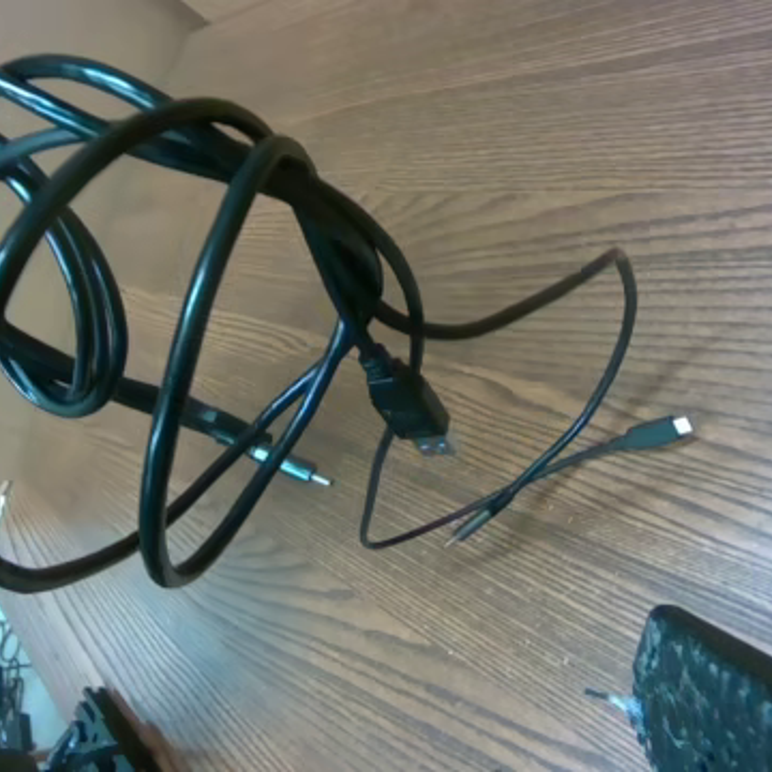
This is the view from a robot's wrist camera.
How far left or right should I steer the arm to line up with the black USB plug located at x=404, y=397? I need it in cm.
right: 2.5
Give the depth of the black USB plug located at x=404, y=397 relative to the camera. I need it in cm.
17.1
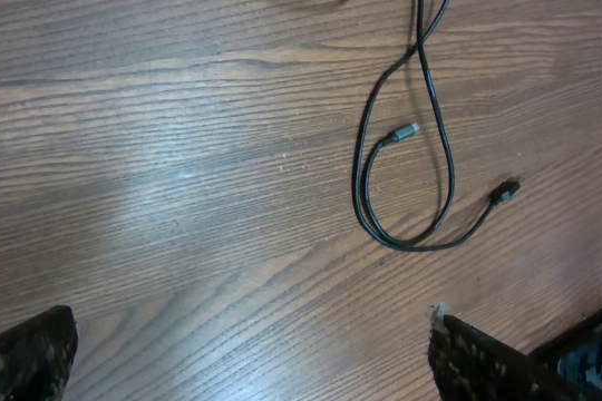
How far left or right should I steer the arm to line up with the small plug located at x=506, y=189? I need it in cm.
right: 26.2
Give the depth of the small plug located at x=506, y=189 relative to the camera. I need it in cm.
37.9
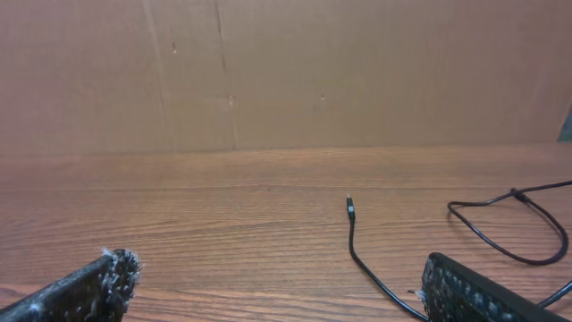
How far left or right should I steer the arm to line up with the small plug located at x=349, y=199? I need it in cm.
right: 9.6
Give the depth of the small plug located at x=349, y=199 relative to the camera. I need it in cm.
43.4
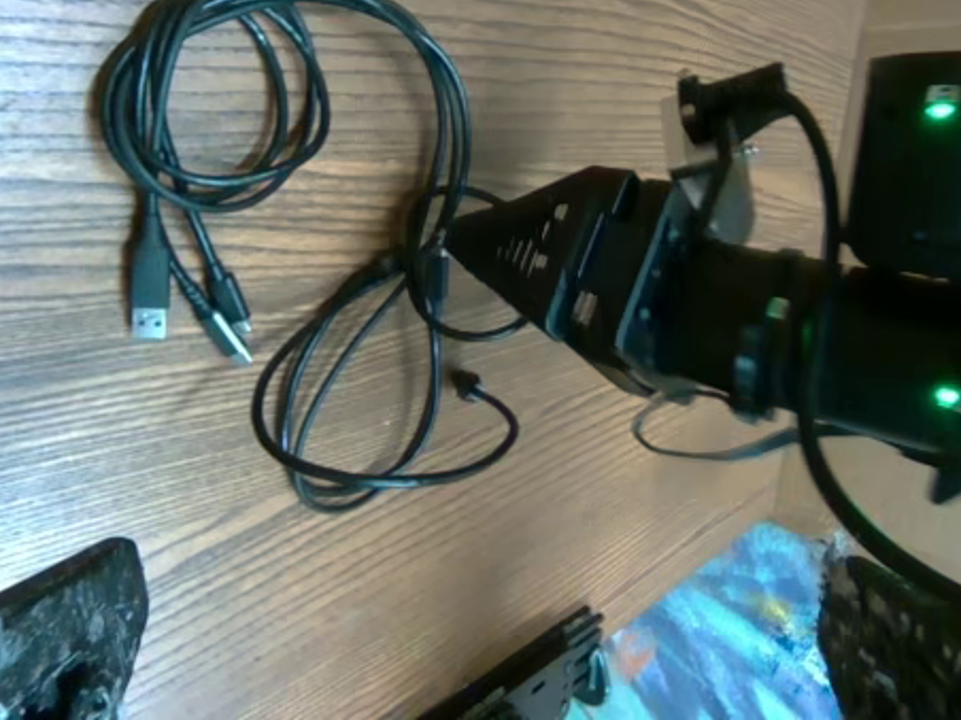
How far left or right should I steer the arm to line up with the small plug located at x=224, y=287? I need it in cm.
left: 11.4
Give the depth of the small plug located at x=224, y=287 relative to the camera. I need it in cm.
29.2
